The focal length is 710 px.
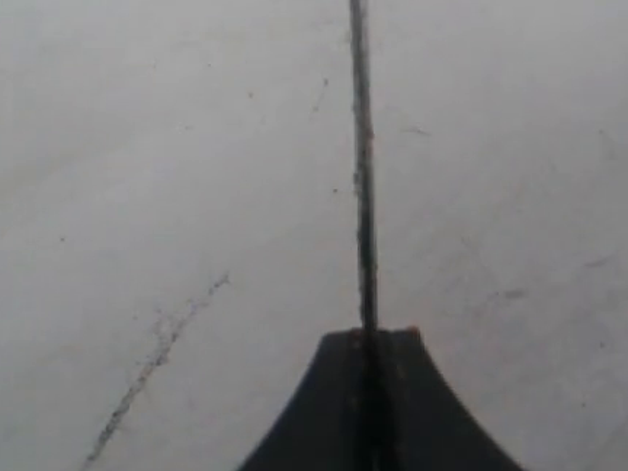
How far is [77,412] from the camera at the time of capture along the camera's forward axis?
19.9 cm

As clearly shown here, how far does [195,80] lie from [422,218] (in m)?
0.071

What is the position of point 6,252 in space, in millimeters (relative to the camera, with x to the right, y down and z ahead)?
(-84, 4, 205)

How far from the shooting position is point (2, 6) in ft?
0.676

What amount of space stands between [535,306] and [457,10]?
0.074 metres

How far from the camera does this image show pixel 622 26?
0.162 meters

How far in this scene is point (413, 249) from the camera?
17.5 centimetres

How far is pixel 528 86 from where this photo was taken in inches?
6.59

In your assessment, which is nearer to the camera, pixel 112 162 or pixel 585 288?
pixel 585 288

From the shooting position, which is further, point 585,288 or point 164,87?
point 164,87

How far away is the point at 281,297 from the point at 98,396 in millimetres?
57

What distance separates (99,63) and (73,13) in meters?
0.016

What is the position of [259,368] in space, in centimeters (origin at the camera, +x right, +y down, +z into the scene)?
(-1.4, 3.4, 18.6)

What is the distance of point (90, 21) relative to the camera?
199 mm

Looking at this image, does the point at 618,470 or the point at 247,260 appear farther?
the point at 247,260

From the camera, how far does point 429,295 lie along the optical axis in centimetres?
17.4

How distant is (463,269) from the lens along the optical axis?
0.172 m

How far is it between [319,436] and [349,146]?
0.105m

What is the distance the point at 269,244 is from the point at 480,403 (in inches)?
2.55

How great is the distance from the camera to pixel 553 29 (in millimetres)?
166

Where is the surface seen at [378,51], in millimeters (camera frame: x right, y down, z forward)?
(16, -46, 177)
